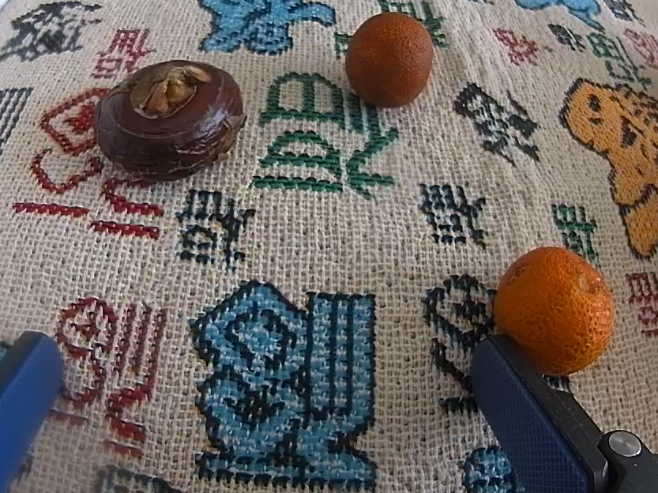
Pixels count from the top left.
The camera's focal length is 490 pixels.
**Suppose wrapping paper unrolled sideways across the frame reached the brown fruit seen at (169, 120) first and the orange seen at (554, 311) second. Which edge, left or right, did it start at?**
left

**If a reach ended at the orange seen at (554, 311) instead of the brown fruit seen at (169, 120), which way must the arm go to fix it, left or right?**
left

